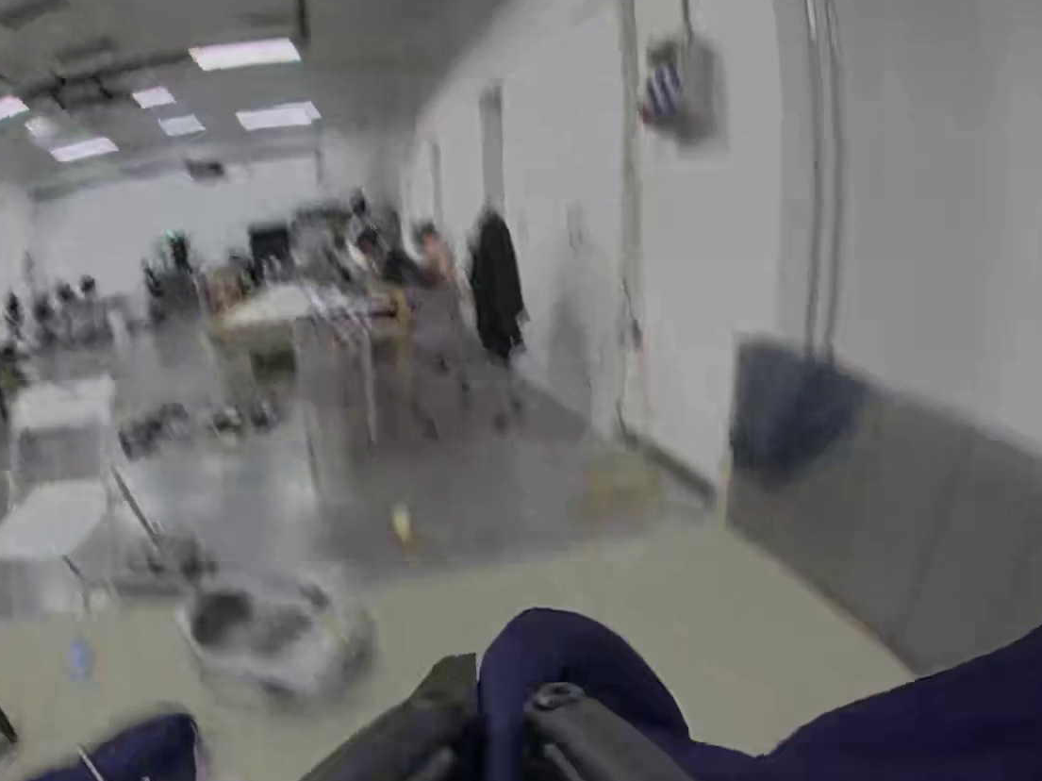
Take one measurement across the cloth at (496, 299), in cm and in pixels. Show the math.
True span ≈ 78.6 cm
Endpoints: (483, 218), (507, 359)
Span in pixels = √((507 - 483)² + (359 - 218)²) = 143 px
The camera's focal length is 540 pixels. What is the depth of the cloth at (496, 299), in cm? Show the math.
Depth = focal length × true span / span in pixels = 540 × 78.6 / 143 = 296.8 cm
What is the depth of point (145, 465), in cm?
263.6
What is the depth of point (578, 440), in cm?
293.8
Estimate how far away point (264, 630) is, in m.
0.663
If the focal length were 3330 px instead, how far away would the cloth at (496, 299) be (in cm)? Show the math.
Depth = focal length × true span / span in pixels = 3330 × 78.6 / 143 = 1830.3 cm
